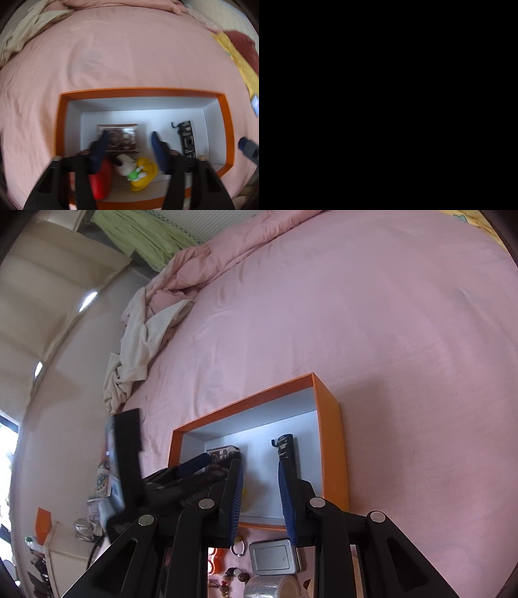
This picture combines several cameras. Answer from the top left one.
Please tell me the depth of point (76, 78) as seen from the camera. Tell me briefly.
Close to 0.174 m.
camera to the brown wallet at pixel (120, 139) distance pls
Tell me briefly.
Estimated at 0.125 m.
Compare the depth of point (154, 157) and point (95, 165); which is closer to the camera? Tell me briefly.
Point (95, 165), I think.
Could you tell me how far apart the brown wallet at pixel (120, 139) and point (154, 157) really are? Tell me briefly.
About 0.062 m, straight-line.
